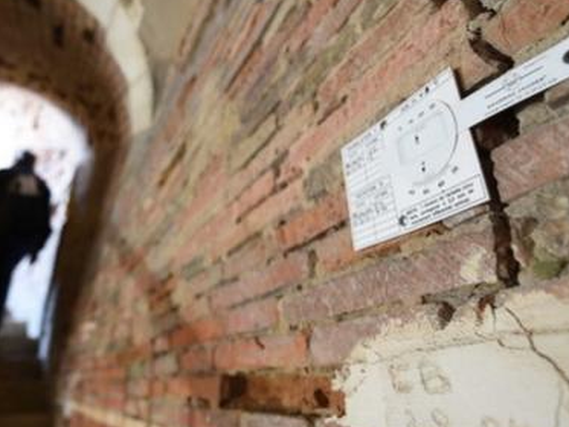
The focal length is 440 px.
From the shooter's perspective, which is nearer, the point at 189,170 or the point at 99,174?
the point at 189,170

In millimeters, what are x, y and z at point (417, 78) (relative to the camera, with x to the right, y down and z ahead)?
(209, -222, 750)

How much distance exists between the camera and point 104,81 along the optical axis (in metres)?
2.75

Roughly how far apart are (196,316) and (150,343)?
51cm

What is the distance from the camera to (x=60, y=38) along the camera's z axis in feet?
8.78

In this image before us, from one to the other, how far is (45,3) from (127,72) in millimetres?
683

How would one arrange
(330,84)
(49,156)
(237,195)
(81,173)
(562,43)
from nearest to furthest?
(562,43)
(330,84)
(237,195)
(81,173)
(49,156)

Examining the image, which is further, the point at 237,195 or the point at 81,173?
the point at 81,173

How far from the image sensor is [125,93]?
258cm

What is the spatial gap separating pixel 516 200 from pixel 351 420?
0.45m

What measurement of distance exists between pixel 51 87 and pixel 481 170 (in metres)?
3.81

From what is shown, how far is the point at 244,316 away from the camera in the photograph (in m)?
1.15

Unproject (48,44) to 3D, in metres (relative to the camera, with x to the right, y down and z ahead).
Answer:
(-1.68, -1.19, 2.82)

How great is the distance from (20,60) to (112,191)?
1390 mm

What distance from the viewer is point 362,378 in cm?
78

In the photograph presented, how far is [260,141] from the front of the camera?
4.02 ft

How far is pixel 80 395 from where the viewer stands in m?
2.77

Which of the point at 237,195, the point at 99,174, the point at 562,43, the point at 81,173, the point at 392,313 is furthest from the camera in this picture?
the point at 81,173

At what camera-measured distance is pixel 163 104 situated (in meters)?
2.29

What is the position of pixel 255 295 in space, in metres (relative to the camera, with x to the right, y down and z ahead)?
(-0.08, 0.21, 1.12)

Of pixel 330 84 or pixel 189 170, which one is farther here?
pixel 189 170

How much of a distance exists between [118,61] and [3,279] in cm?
260

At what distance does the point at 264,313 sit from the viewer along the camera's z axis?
107 cm
